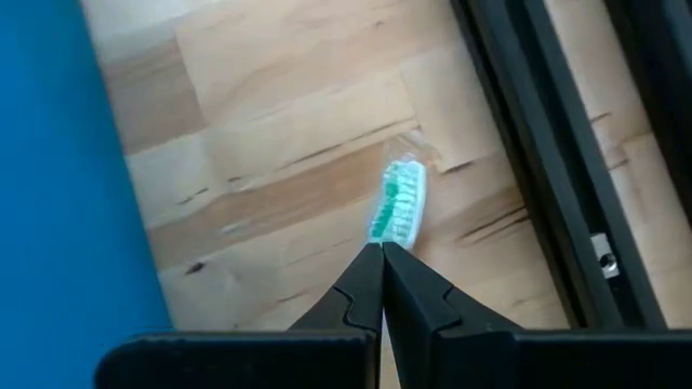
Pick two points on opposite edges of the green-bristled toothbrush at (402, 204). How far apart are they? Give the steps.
Real size ≈ 1.4 cm
Endpoints: (382, 199), (423, 209)
Size in the image = √((423 - 382)² + (209 - 199)²) = 42 px
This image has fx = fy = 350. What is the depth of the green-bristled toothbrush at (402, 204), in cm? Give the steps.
Distance = focal length × real size / size in the image = 350 × 1.4 / 42 = 11.7 cm
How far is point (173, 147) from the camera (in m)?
0.13
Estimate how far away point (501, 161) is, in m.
0.13
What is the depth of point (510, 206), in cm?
12.6
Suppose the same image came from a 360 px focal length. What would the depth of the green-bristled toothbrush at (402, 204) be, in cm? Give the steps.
Distance = focal length × real size / size in the image = 360 × 1.4 / 42 = 12.0 cm
